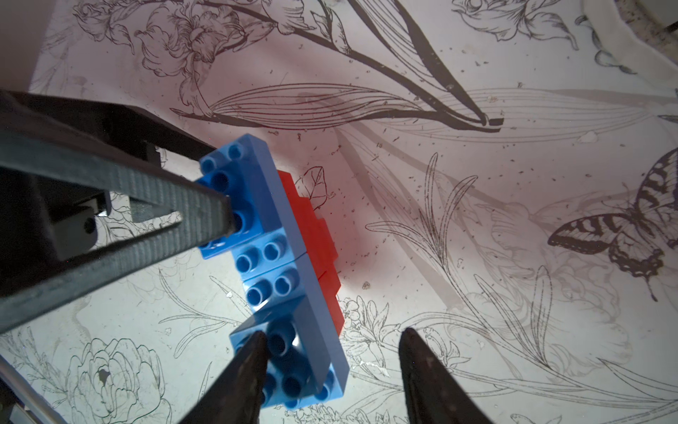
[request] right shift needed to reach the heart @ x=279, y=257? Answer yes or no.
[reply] No.
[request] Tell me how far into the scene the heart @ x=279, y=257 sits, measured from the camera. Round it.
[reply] About 11 cm from the camera.
